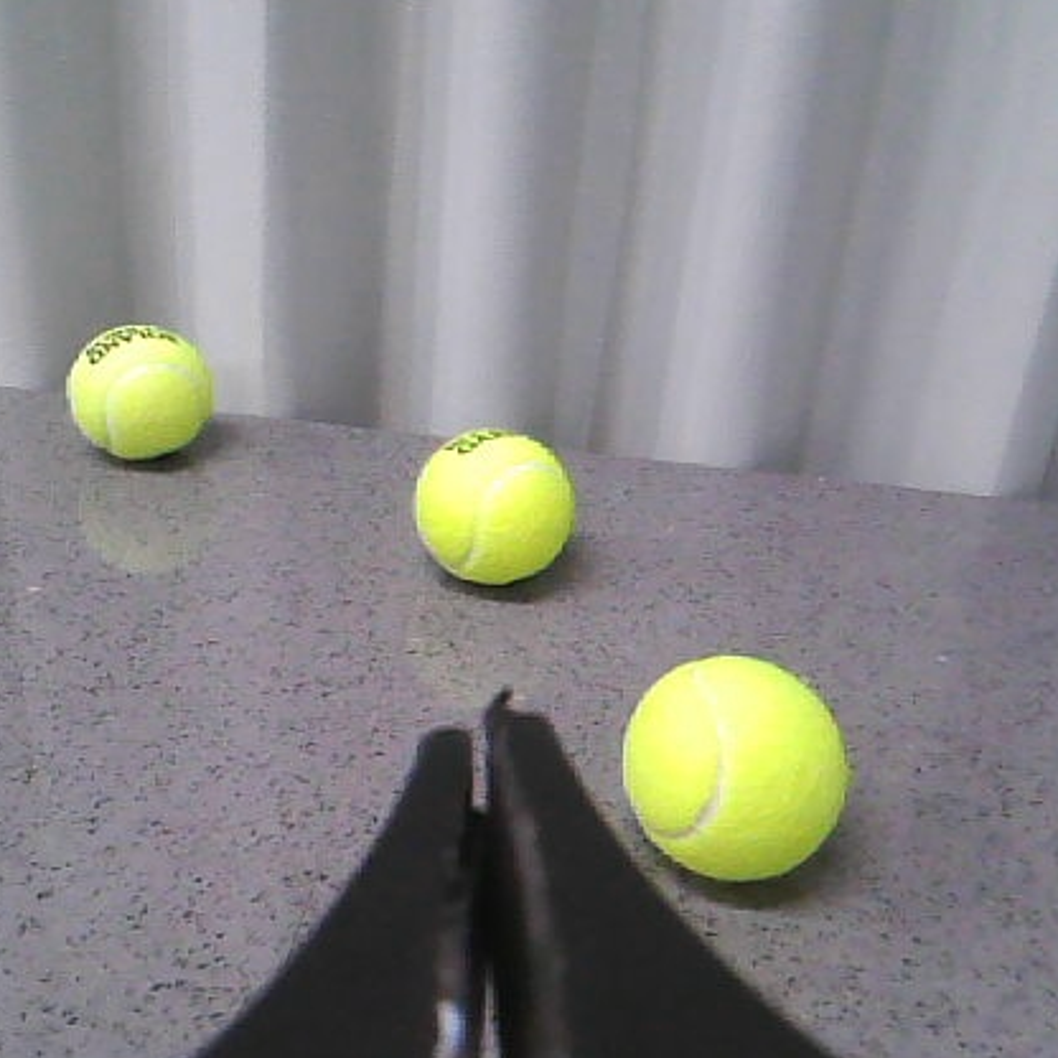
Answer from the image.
Prompt: need width of the tennis ball at pixel (736, 754)
Options: 2.6 inches | 4.7 inches
Response: 2.6 inches

Prompt: Camera-to-tennis ball at pixel (736, 754) range?
Options: 14.0 inches | 6.8 inches | 28.8 inches
Response: 14.0 inches

